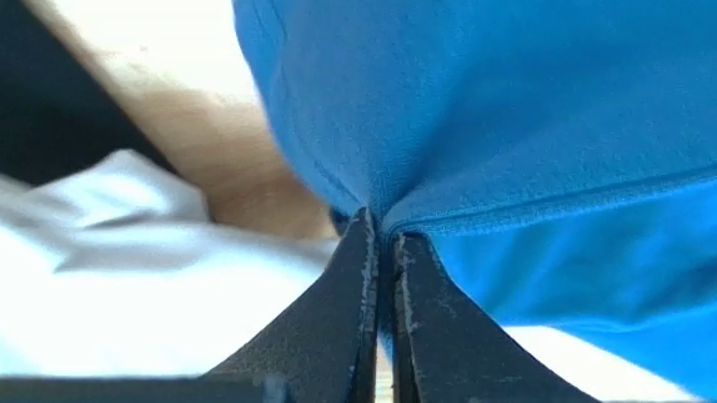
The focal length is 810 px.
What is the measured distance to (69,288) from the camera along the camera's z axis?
23.8 cm

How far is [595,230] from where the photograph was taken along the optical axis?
312 mm

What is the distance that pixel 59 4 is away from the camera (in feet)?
0.91

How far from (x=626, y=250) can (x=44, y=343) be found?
0.689 feet

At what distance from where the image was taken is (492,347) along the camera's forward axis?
87 millimetres

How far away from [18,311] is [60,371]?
0.070ft

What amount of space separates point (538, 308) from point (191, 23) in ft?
0.55

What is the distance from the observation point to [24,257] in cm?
23.3

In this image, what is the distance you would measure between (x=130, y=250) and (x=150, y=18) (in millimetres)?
86

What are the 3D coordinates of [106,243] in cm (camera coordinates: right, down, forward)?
(-7.4, 1.2, 24.5)

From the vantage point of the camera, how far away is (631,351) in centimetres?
33.7

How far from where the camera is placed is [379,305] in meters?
0.10

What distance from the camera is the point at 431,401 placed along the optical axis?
0.07 m

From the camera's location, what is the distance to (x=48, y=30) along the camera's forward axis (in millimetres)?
271

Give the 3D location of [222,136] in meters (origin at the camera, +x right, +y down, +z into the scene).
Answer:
(-0.050, -0.025, 0.303)

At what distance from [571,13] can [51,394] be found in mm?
228

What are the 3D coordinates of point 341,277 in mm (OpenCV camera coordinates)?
(-2, 10, 109)

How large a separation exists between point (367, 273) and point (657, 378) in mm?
289
